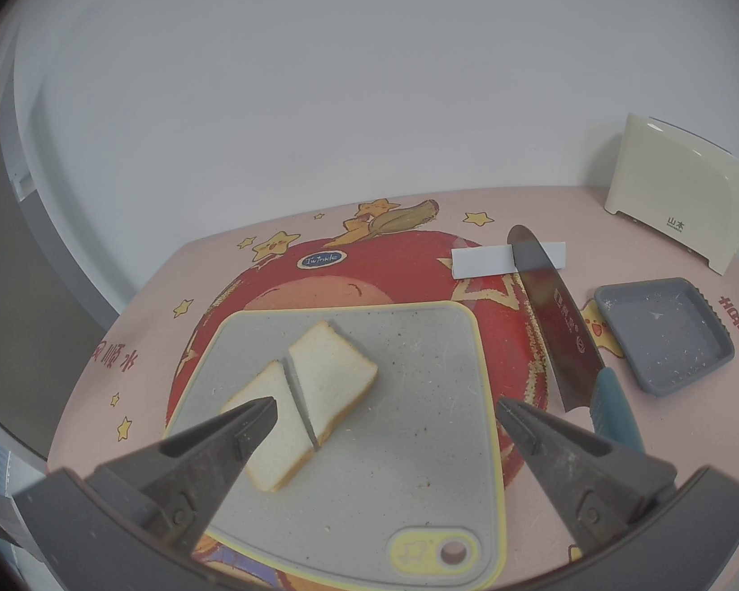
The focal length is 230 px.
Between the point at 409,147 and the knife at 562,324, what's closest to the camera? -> knife at 562,324
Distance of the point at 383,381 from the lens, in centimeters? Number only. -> 15.8
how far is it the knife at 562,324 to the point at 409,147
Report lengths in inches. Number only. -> 13.5
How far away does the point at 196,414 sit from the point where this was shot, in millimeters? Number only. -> 163
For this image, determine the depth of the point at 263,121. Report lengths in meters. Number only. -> 0.317
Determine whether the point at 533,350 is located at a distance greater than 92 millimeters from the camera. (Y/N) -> Y
